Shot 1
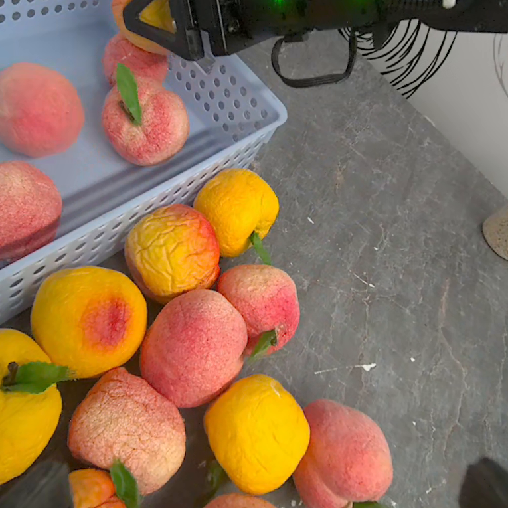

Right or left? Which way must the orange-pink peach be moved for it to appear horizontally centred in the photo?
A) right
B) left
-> A)
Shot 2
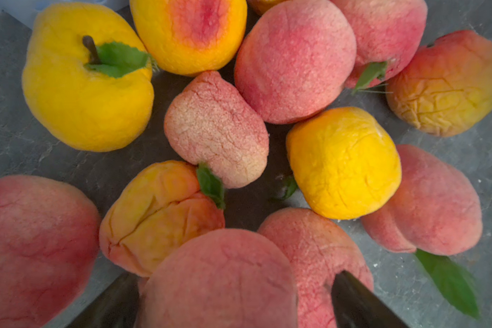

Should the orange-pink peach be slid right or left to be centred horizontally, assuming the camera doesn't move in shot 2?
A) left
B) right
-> A)
